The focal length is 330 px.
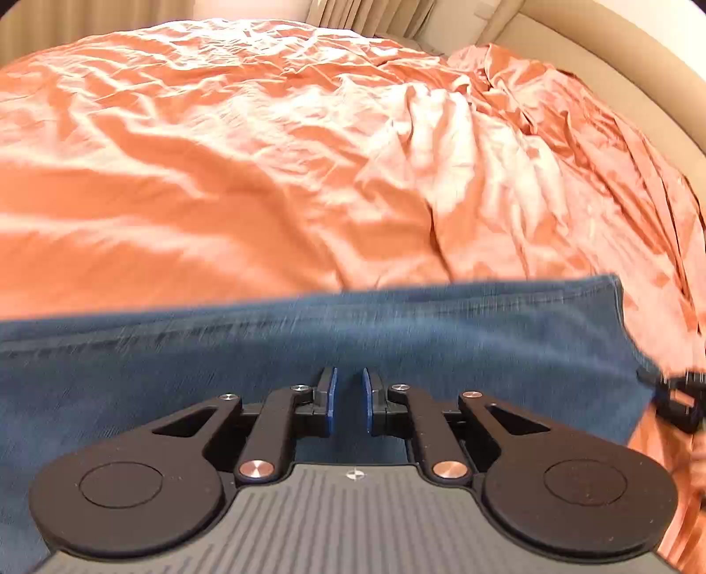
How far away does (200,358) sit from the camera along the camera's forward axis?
15.3 centimetres

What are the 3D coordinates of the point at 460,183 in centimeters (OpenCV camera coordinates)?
(11.2, -12.2, 32.3)

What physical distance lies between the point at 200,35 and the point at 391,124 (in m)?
0.52

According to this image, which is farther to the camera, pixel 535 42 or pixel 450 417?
pixel 535 42

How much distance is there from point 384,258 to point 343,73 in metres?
0.39

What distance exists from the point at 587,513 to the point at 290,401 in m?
0.08

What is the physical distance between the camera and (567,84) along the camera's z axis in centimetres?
61.2

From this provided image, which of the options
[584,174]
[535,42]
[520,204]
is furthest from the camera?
[535,42]

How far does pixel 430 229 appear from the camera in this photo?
0.28m

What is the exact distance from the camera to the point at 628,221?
510 mm

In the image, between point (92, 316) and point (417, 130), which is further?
point (417, 130)

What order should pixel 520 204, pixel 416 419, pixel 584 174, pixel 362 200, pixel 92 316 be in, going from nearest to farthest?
pixel 416 419 < pixel 92 316 < pixel 362 200 < pixel 520 204 < pixel 584 174

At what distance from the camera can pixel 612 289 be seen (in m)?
0.28

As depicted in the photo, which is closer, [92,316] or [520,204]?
[92,316]

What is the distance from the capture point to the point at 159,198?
19.8 centimetres

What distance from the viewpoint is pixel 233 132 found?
10.41 inches

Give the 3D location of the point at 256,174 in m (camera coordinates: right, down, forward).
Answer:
(-0.073, -0.093, 0.229)

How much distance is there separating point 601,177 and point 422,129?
0.51m

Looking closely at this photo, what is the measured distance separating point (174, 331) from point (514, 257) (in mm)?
289

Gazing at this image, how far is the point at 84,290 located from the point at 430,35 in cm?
197.6

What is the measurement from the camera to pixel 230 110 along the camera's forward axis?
0.30 meters

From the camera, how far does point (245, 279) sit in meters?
0.19

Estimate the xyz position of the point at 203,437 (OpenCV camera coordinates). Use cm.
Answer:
(-3.6, 3.3, 6.8)
